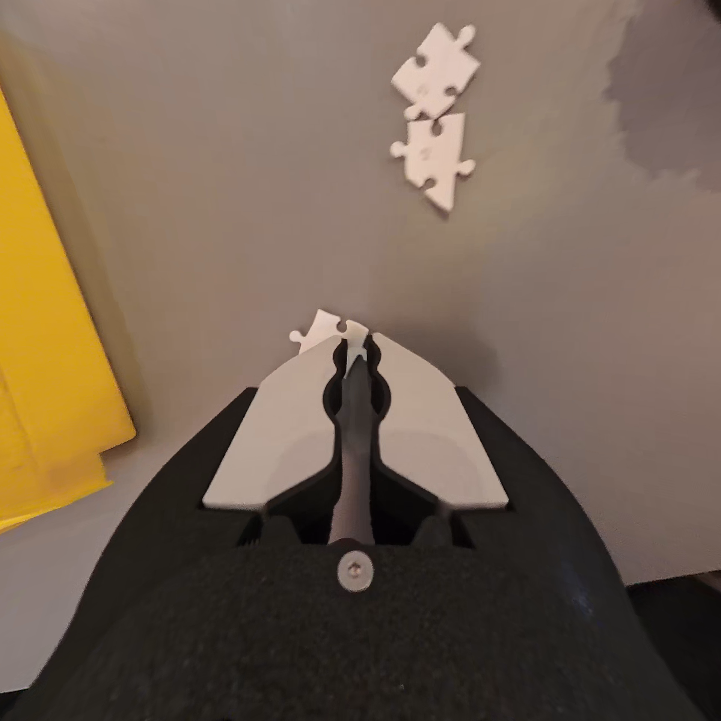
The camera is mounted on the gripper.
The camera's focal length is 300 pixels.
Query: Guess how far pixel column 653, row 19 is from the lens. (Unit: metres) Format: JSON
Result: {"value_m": 0.116}
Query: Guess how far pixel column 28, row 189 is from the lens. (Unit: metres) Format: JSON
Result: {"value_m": 0.168}
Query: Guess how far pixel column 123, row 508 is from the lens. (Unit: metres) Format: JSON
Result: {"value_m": 0.181}
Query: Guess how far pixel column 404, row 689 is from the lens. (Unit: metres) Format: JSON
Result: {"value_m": 0.038}
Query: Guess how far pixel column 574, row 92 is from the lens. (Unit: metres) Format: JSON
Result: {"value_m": 0.123}
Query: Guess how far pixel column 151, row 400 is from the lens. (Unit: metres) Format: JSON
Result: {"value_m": 0.172}
